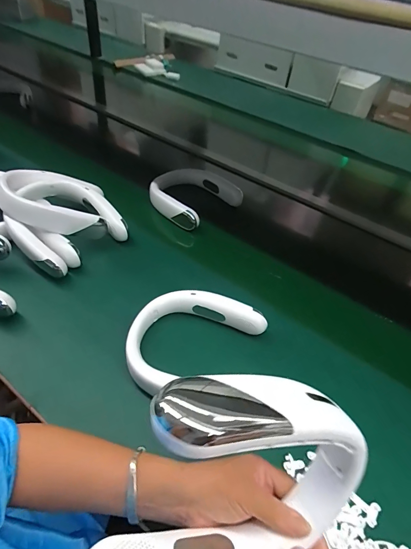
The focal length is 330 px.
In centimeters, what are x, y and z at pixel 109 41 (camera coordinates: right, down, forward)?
(-54.0, -131.4, 186.4)

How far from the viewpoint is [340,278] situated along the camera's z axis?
166.3 centimetres

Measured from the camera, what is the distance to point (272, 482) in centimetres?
32.5

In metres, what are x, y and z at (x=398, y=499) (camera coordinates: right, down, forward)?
(0.248, 0.289, 0.425)

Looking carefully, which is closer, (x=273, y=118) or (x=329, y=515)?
(x=329, y=515)

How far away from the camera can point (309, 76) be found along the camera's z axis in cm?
173.8

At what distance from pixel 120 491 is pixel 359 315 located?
49.2 cm

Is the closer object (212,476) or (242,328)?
(212,476)

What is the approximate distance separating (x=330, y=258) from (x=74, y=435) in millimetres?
1522

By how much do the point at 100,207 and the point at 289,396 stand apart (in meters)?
0.571

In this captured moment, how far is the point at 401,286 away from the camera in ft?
4.948

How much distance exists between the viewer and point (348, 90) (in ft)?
5.097

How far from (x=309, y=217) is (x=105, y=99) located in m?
1.248

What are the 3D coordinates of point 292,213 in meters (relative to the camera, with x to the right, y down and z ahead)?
(0.418, -0.293, 1.587)

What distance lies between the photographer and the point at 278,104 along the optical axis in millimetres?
1821

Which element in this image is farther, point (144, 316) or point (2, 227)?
point (2, 227)

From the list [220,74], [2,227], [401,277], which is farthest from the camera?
[220,74]

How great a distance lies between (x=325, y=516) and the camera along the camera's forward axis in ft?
0.952

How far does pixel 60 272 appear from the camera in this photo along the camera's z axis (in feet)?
1.992

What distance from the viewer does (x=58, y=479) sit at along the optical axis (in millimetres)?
337

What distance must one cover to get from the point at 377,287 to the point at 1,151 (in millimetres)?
1604

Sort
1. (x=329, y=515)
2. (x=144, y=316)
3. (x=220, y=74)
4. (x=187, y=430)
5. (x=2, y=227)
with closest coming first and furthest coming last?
(x=187, y=430) < (x=329, y=515) < (x=144, y=316) < (x=2, y=227) < (x=220, y=74)

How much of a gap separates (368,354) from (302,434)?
446mm
